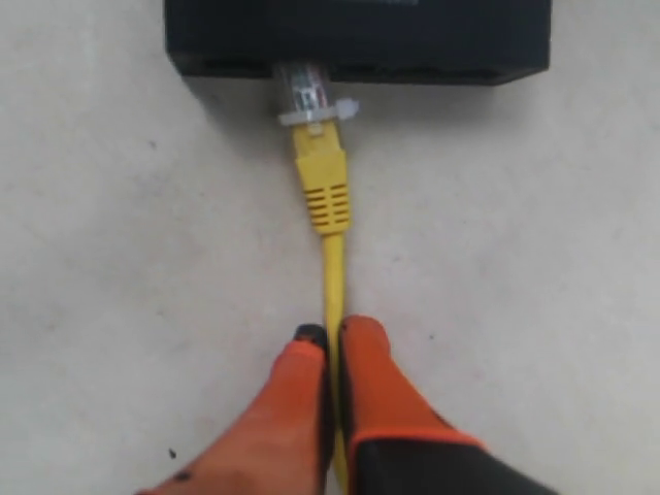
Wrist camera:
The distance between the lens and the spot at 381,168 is 5.3 in.
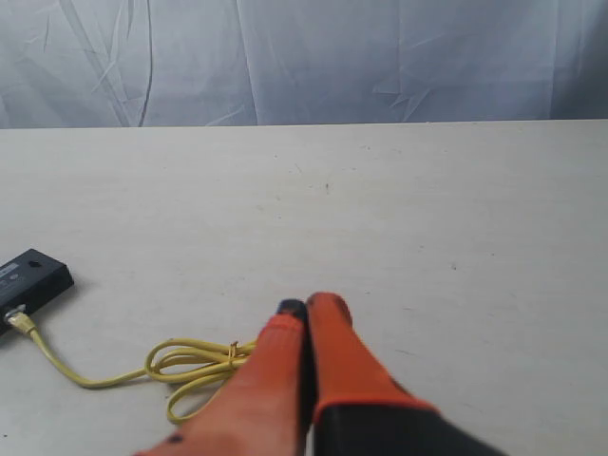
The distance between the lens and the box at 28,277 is 15.8 in.
